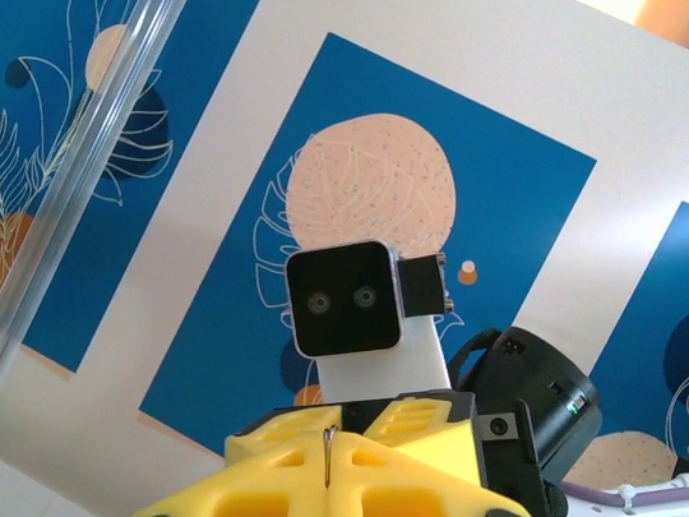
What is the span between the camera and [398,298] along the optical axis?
0.185 m

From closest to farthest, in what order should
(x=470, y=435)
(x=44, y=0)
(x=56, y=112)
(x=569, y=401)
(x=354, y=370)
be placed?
(x=470, y=435) < (x=354, y=370) < (x=569, y=401) < (x=44, y=0) < (x=56, y=112)

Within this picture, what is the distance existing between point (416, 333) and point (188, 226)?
1.968 ft

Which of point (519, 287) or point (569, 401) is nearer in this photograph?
point (569, 401)

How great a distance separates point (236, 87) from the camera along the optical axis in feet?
2.385

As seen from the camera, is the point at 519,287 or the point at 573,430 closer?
the point at 573,430

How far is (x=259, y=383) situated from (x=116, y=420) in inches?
8.84

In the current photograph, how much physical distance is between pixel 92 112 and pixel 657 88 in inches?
30.82

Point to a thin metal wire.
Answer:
(328, 441)

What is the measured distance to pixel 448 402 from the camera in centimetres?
14.7

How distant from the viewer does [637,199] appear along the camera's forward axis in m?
0.698

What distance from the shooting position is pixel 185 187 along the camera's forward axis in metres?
0.726

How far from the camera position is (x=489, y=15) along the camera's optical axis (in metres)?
0.715

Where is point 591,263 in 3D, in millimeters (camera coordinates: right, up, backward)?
(337, -7, -698)

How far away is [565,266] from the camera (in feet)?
2.294

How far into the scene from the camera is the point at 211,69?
2.392ft

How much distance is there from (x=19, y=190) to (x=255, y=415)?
0.443 m

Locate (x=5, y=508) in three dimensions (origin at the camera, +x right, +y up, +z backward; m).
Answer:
(-0.418, -0.309, -0.587)
